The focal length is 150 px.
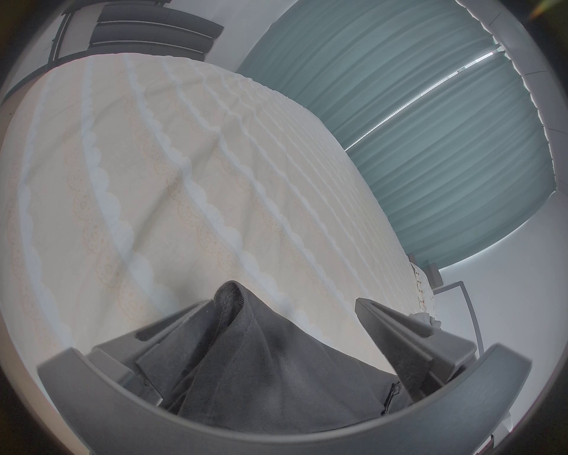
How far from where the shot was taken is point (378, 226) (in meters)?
0.64

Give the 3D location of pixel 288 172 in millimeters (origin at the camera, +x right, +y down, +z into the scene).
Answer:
(11, -99, 269)

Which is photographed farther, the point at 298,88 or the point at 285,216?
the point at 298,88

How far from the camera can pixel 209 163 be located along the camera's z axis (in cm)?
15.6

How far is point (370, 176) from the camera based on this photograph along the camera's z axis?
129.5 cm

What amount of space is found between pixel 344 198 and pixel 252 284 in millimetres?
393

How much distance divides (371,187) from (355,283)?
138.0 cm

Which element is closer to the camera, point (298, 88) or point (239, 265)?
point (239, 265)

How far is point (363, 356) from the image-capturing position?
7.57 inches

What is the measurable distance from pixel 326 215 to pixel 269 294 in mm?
202

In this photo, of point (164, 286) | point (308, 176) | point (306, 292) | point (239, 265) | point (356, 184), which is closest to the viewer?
point (164, 286)

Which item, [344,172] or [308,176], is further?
[344,172]

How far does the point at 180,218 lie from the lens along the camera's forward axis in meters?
0.12

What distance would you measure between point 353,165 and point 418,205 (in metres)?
0.86

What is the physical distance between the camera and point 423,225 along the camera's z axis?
4.001 feet

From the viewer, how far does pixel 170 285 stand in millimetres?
91

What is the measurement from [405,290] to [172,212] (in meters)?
0.89

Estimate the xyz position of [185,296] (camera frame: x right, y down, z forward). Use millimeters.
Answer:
(-71, 50, 94)

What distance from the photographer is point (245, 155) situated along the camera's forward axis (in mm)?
205

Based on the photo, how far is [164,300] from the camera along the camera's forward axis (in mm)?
84

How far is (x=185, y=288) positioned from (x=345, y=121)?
1.61m

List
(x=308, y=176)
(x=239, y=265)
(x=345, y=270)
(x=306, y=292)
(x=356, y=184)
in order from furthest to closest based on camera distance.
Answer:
(x=356, y=184), (x=308, y=176), (x=345, y=270), (x=306, y=292), (x=239, y=265)

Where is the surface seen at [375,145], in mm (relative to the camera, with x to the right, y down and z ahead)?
(834, -737, 1148)
